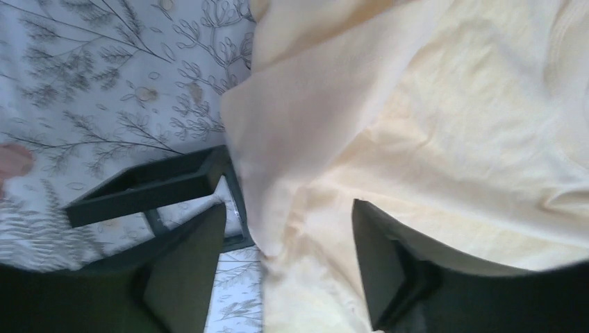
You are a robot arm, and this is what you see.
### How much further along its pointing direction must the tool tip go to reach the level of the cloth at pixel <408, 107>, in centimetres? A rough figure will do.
9 centimetres

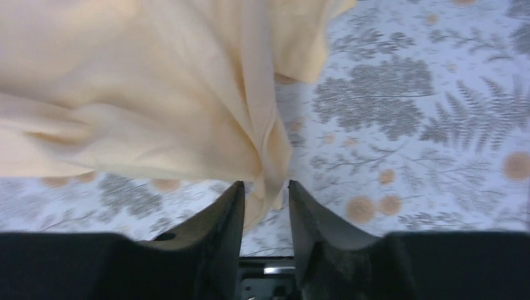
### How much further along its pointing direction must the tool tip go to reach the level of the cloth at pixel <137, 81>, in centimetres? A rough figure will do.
19 centimetres

